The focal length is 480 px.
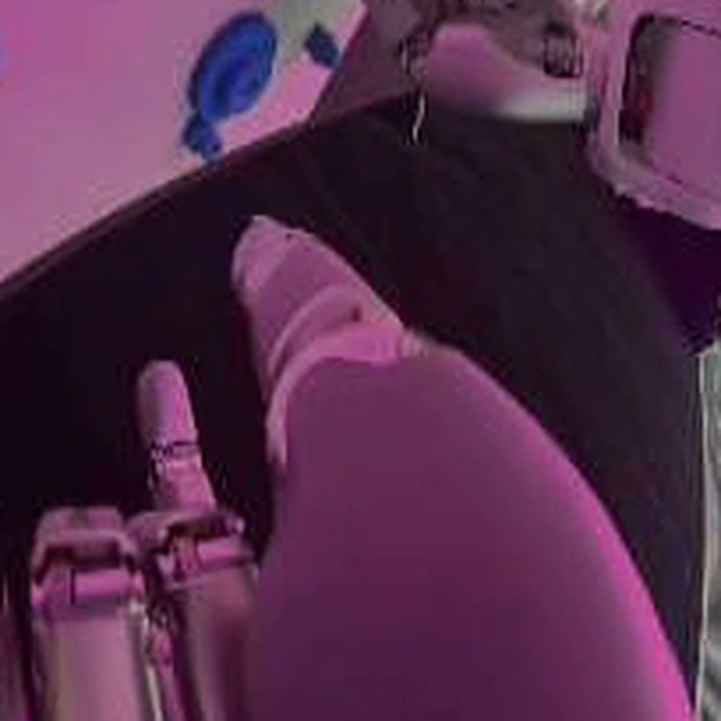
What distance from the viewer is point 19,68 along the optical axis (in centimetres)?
13.7

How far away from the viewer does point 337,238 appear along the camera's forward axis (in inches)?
35.42

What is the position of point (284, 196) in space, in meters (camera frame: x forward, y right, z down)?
(0.879, -0.138, -0.249)

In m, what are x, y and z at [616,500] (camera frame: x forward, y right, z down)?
(1.242, 0.739, 0.292)

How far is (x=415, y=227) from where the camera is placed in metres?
1.09

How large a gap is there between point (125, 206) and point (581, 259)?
1.70 m

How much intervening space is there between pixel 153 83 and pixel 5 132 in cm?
8.5

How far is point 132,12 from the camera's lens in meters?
0.17

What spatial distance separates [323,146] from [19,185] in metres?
0.87

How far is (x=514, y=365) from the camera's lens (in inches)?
44.57

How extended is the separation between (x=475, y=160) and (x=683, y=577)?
4.350ft

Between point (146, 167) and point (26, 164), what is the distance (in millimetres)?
99

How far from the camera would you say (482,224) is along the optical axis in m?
1.28

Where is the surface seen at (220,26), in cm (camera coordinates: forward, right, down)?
(23.2, -7.0, -14.7)

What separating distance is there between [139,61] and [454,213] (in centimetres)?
108.8

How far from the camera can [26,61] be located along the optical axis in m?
0.14

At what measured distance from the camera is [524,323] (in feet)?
4.06

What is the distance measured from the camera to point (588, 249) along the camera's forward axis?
1751 mm
